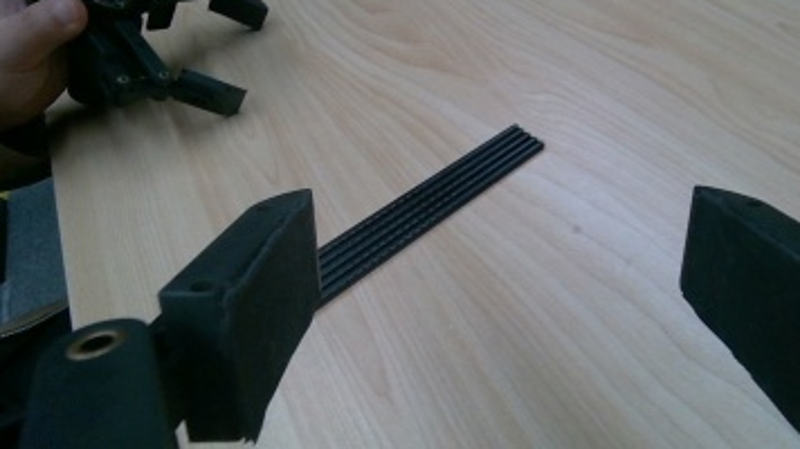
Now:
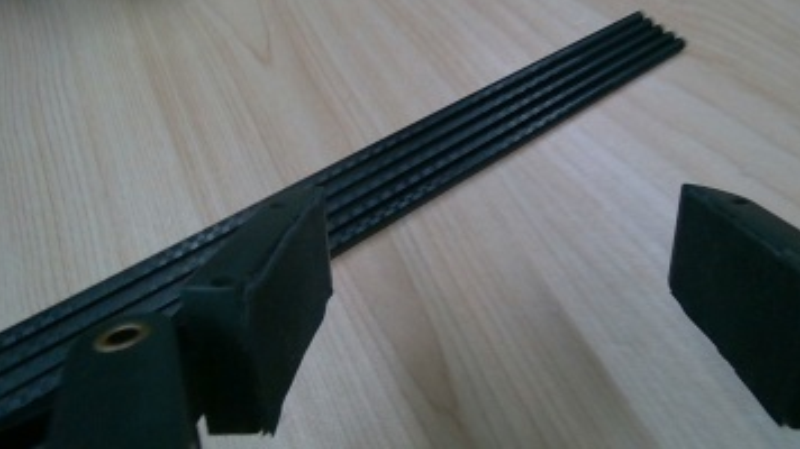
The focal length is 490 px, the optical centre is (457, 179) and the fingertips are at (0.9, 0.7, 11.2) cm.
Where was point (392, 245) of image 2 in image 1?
[353, 298]
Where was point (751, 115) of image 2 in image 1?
[584, 190]
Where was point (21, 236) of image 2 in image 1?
[133, 314]
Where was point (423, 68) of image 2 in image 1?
[375, 179]
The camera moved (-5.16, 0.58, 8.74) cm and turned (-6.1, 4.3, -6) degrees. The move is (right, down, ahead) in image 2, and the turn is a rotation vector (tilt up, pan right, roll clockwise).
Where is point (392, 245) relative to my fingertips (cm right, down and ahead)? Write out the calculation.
In image 1: (353, 298)
Lens distortion: small
With the camera's turn undone = (353, 298) rotated by (6.1, -4.3, 6) degrees = (307, 232)
Shift in x = 307 - 392 = -85 px
Pixels from centre = 307 - 457 = -150 px
Depth = (focal length * move right - pixels from centre * move ahead) / shift = (490 * (-5.16) - (-150) * 8.74) / (-85) = (-2528.4 - (-1311)) / (-85) = -1217.4 / (-85) = 14.3 cm
Right of the camera = (x - centre x) * depth / focal length = (392 - 457) * 14.3 / 490 = -1.9 cm
Down from the camera = (y - centre y) * depth / focal length = (245 - 179) * 14.3 / 490 = 1.9 cm
Offset = (right, down, depth) - fingertips = (-1.9, 1.9, 14.3) - (0.9, 0.7, 11.2) = (-2.8, 1.2, 3.1) cm
Between the fingers? no
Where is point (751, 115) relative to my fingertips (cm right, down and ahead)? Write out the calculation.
In image 1: (584, 190)
Lens distortion: small
With the camera's turn undone = (584, 190) rotated by (6.1, -4.3, 6) degrees = (547, 149)
Shift in x = 547 - 751 = -204 px
Pixels from centre = 547 - 457 = 90 px
Depth = (focal length * move right - pixels from centre * move ahead) / shift = (490 * (-5.16) - 90 * 8.74) / (-204) = (-2528.4 - 786.6) / (-204) = -3315 / (-204) = 16.2 cm
Right of the camera = (x - centre x) * depth / focal length = (751 - 457) * 16.2 / 490 = 9.7 cm
Down from the camera = (y - centre y) * depth / focal length = (115 - 179) * 16.2 / 490 = -2.1 cm
Offset = (right, down, depth) - fingertips = (9.7, -2.1, 16.2) - (0.9, 0.7, 11.2) = (8.8, -2.8, 5.0) cm
Between the fingers? no
